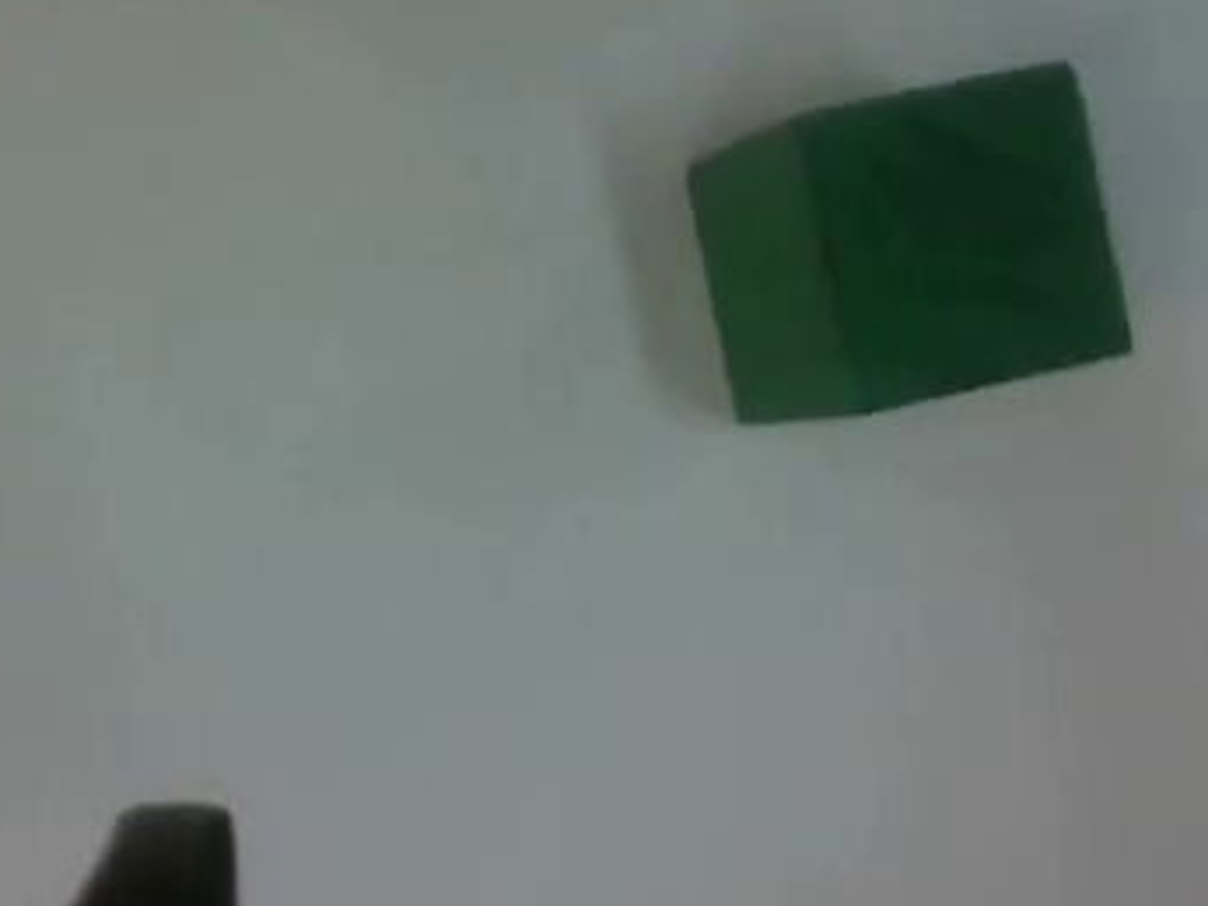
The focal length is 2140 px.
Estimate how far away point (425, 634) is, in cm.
36.9
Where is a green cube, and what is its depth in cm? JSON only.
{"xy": [905, 239], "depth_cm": 33.8}
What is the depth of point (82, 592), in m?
0.359
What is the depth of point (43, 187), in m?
0.364
